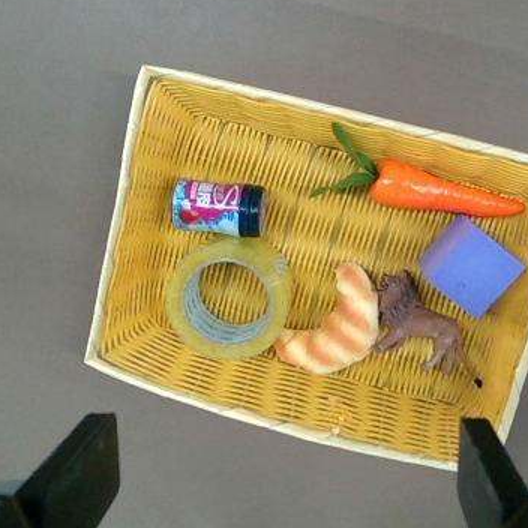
> Would a rightward motion of the gripper carry it toward the yellow basket at 197,126? Return JSON.
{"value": false}
> Judging by the image, which way, down or up, should the yellow basket at 197,126 go to reach the tape at 203,330? Return JSON.
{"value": "down"}
> which way should the gripper go, right or left, to line up with the tape at 203,330? Return JSON.
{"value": "left"}
> gripper goes 20 cm forward, fingertips past the tape at 203,330? Return JSON.
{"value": false}
> Moving forward 64 cm, would the gripper's fingertips stop short of the yellow basket at 197,126? Return JSON.
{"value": false}
